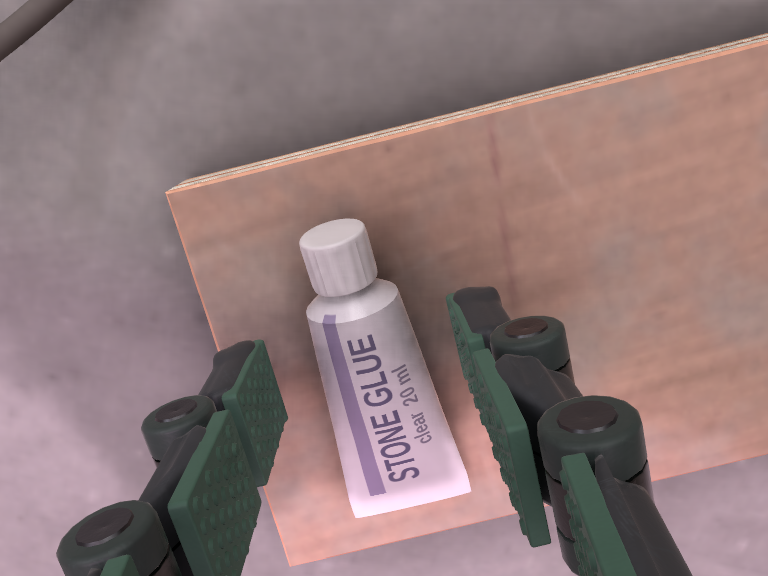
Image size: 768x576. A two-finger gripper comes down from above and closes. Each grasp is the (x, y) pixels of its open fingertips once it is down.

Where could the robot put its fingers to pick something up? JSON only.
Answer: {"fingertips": [[283, 380], [471, 351]]}

